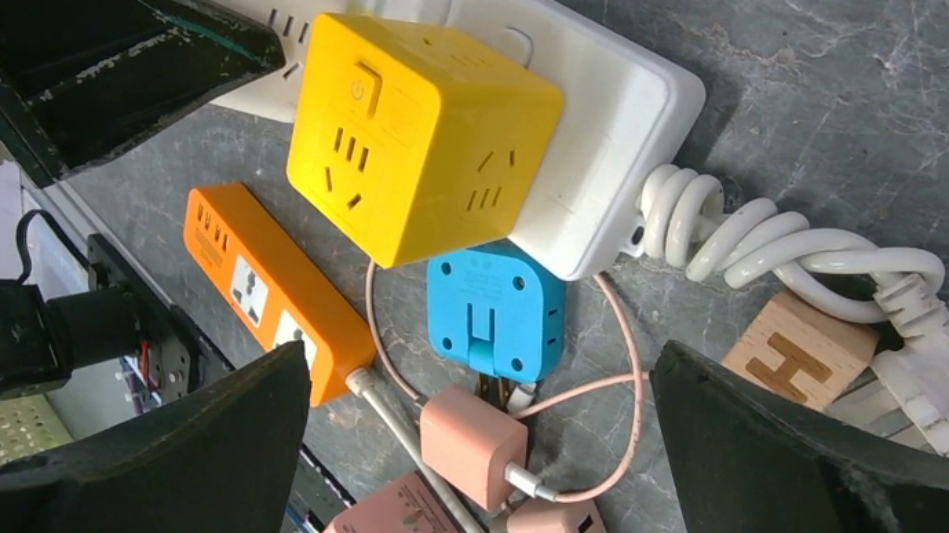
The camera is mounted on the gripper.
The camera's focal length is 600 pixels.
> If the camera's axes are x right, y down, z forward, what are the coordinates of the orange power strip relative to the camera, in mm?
-108, 11, 326
